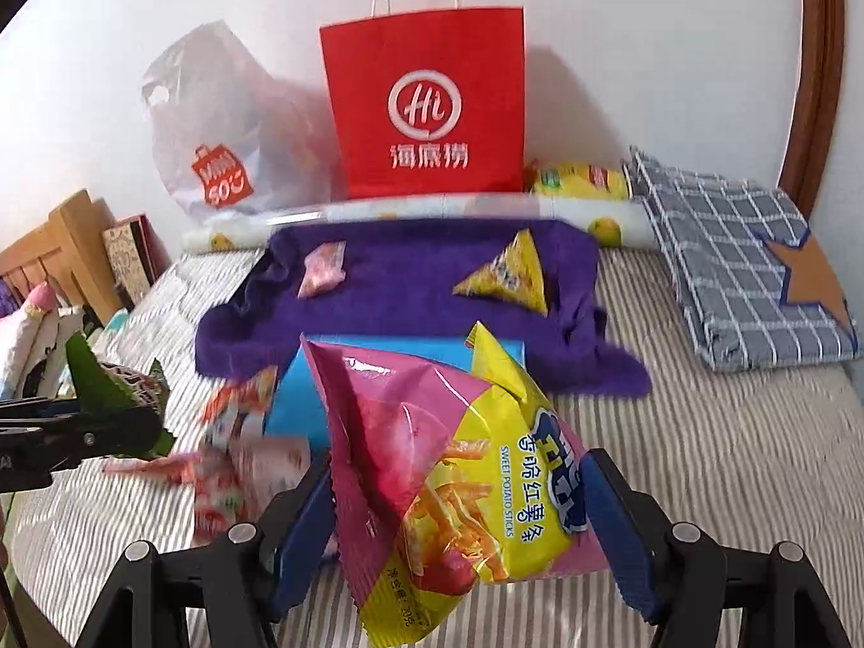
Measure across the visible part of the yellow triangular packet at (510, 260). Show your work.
Actual span ≈ 6.2 cm
Edge pixels: (501, 300), (517, 232)
Span in pixels = √((517 − 501)² + (300 − 232)²) = 70 px
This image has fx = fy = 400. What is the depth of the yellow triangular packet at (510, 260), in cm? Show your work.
Distance = focal length × actual span ÷ span in pixels = 400 × 6.2 ÷ 70 = 35.4 cm
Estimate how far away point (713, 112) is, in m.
0.419
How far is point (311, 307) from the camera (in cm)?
37.1
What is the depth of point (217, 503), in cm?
19.6
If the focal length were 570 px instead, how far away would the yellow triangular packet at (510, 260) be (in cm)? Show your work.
Distance = focal length × actual span ÷ span in pixels = 570 × 6.2 ÷ 70 = 50.5 cm
